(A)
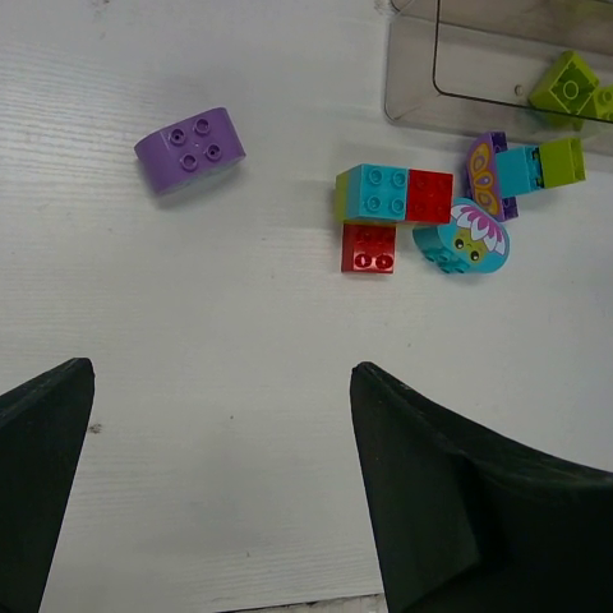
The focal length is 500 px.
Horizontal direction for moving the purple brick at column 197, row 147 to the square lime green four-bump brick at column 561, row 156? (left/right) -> right
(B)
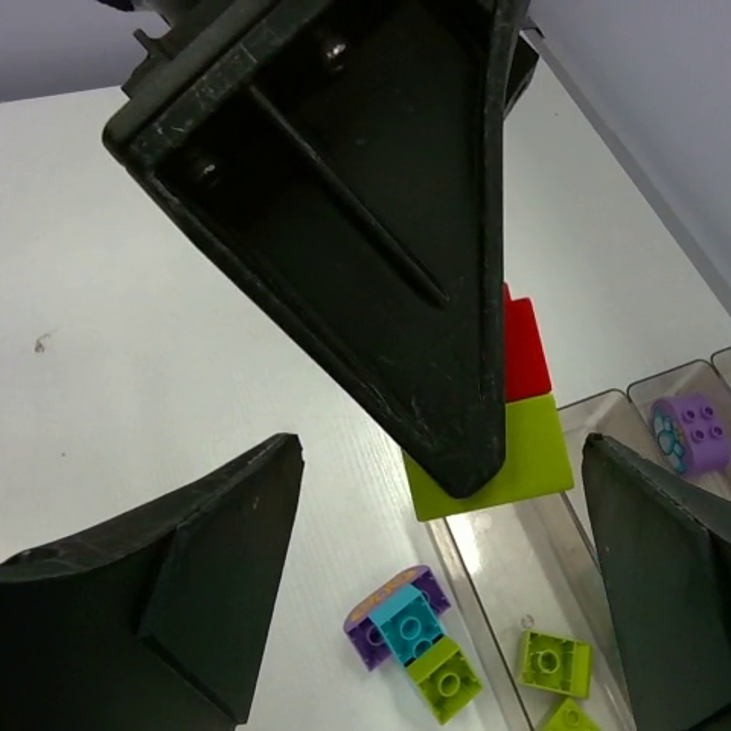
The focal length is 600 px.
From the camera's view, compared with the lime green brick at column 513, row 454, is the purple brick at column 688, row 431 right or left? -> right
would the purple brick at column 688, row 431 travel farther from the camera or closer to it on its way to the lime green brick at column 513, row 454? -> closer
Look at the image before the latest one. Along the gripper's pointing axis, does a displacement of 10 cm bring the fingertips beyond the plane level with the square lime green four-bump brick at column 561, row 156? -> no
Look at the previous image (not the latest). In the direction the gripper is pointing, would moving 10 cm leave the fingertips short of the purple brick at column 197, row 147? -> yes
